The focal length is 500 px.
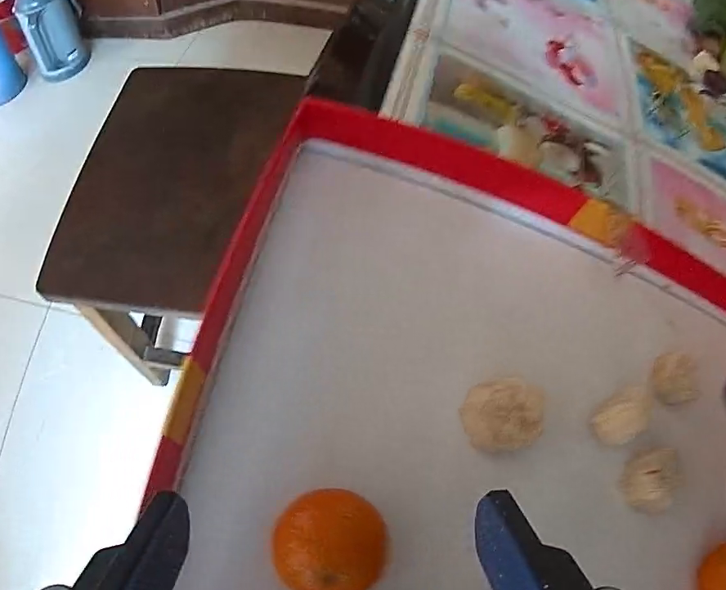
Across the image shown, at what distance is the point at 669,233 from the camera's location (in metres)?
0.239

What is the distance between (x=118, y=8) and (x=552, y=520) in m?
1.508

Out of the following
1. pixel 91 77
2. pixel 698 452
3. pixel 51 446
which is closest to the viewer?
pixel 698 452

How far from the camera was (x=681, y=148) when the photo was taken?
27.2cm

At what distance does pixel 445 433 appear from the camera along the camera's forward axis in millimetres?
166

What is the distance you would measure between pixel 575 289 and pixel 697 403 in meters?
0.084

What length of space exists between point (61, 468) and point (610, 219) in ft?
3.078

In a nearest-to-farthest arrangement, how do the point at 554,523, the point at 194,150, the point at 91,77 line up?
the point at 554,523
the point at 194,150
the point at 91,77

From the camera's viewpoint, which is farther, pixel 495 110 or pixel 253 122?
pixel 253 122

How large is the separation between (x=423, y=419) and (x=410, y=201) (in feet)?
0.284

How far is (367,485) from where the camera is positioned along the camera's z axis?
154 millimetres

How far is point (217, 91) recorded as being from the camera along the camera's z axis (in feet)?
1.868

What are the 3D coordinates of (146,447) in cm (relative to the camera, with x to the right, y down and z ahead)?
(-38.6, 26.3, 80.8)

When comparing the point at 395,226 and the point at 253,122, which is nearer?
the point at 395,226

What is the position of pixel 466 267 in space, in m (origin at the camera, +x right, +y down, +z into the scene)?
(0.040, -0.011, 0.194)

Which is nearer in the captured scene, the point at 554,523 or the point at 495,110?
the point at 554,523

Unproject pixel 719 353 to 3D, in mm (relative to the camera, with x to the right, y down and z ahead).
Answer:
(182, 22, 208)

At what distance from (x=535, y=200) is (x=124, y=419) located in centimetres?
84.3

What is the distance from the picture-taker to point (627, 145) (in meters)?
0.260

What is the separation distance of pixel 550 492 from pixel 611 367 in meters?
0.061

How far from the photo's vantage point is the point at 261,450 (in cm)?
15.3

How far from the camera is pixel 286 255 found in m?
0.181

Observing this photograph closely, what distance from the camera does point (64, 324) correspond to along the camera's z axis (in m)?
0.881
